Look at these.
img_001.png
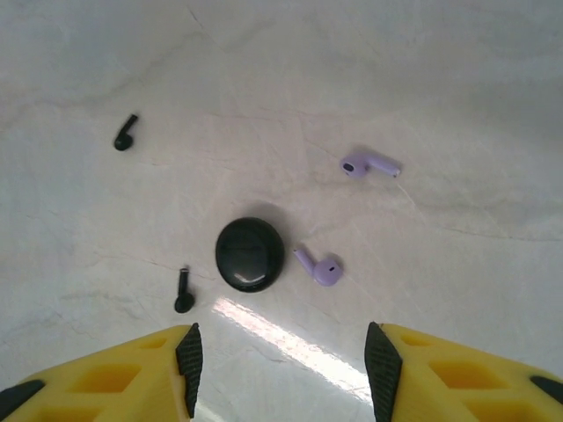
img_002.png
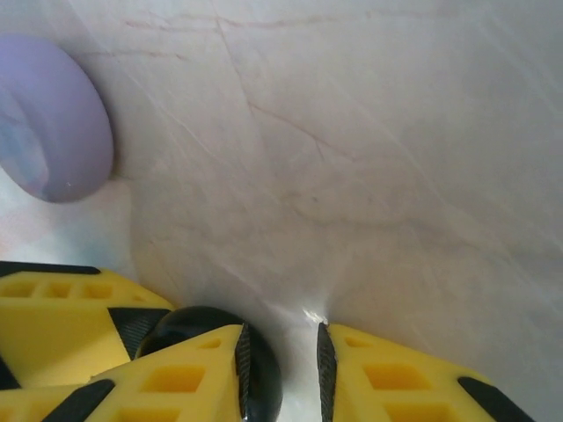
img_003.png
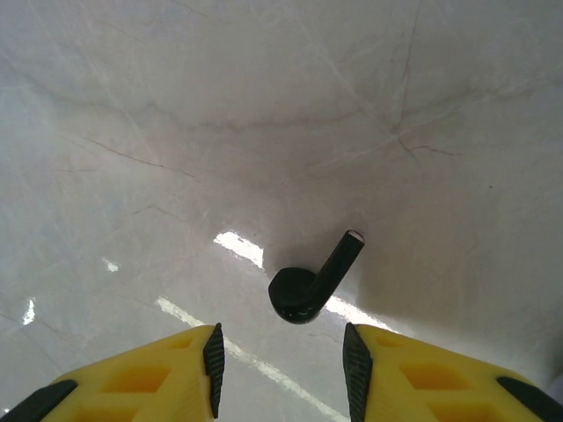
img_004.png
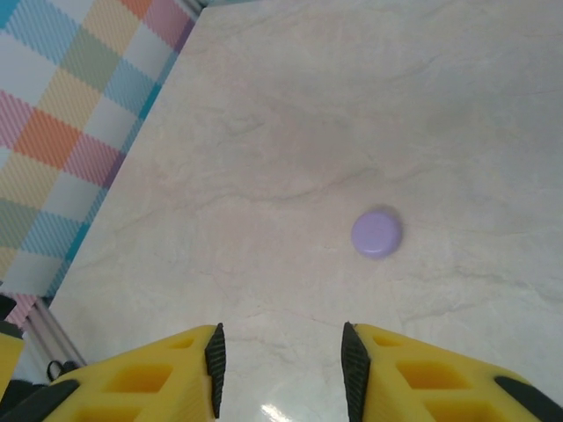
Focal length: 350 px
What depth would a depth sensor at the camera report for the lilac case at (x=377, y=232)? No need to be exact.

35 cm

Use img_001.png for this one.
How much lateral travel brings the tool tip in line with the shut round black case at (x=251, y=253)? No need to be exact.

2 cm left

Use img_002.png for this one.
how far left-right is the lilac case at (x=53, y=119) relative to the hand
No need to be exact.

6 cm left

